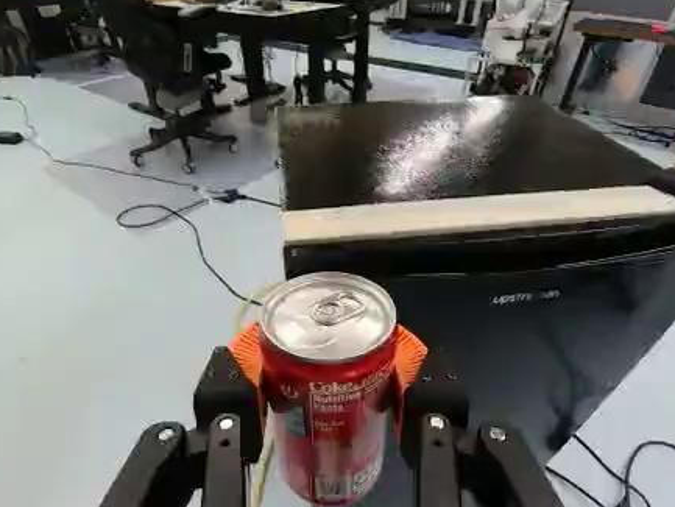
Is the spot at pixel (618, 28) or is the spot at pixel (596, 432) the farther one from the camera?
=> the spot at pixel (618, 28)
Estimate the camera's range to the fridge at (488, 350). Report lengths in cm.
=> 41.8 cm
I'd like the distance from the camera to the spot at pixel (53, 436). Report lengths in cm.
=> 93.7 cm
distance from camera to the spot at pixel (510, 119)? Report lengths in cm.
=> 59.9 cm
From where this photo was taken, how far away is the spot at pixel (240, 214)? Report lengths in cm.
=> 181.0 cm
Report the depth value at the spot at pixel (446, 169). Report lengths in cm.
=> 45.9 cm
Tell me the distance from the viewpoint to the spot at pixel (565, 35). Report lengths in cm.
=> 296.0 cm
